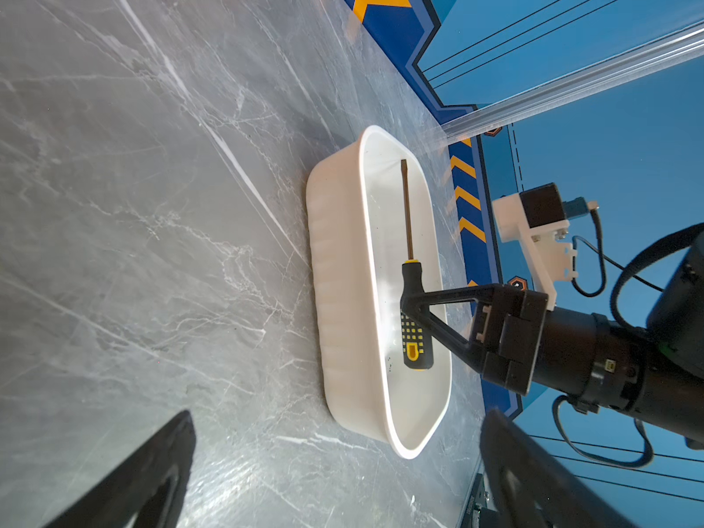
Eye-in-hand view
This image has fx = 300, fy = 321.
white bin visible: Yes.
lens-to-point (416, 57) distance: 55.4 cm.
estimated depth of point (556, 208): 23.4 cm.
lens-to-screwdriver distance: 29.7 cm.
